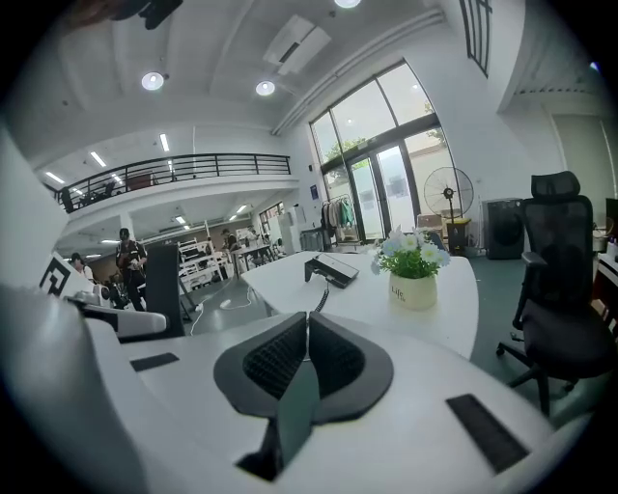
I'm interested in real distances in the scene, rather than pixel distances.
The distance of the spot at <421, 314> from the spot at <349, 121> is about 4.75 m.
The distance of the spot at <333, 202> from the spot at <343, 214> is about 0.54 m.
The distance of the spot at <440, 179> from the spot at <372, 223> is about 2.06 m.
